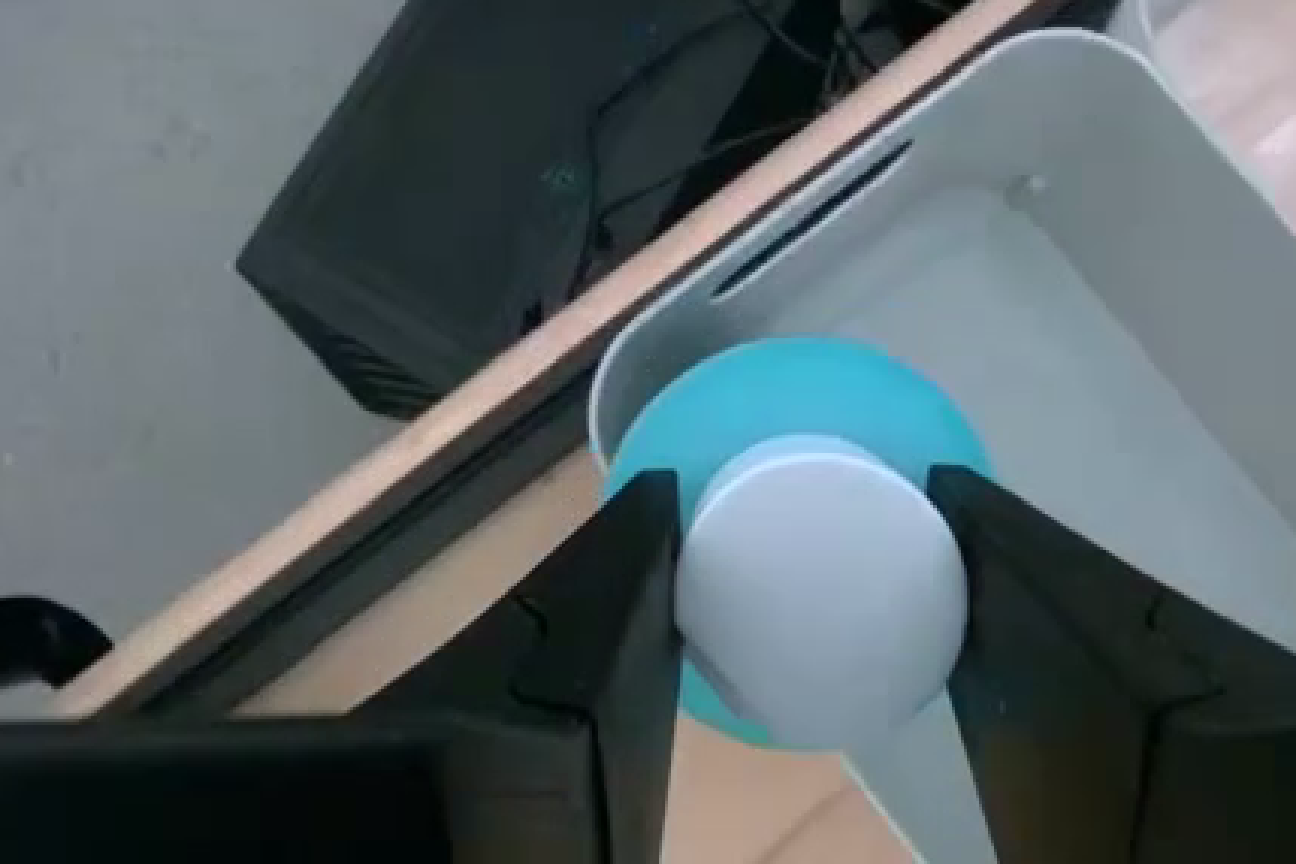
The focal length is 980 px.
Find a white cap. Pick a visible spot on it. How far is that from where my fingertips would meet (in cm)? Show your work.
Where the fingertips would meet: pixel (793, 501), depth: about 11.0 cm
White cap: pixel (820, 572), depth: about 8.7 cm
Ahead = object depth - fingertip depth = 8.7 - 11.0 = -2.3 cm
Right of the fingertips: about 0.0 cm
Down from the fingertips: about 0.3 cm
Straight-line distance = sqrt(ahead^2 + right^2 + down^2) = sqrt((-2.3)^2 + 0.0^2 + 0.3^2) = 2.3 cm
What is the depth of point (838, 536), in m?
0.09
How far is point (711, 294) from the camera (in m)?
0.20
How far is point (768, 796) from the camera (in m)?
0.26
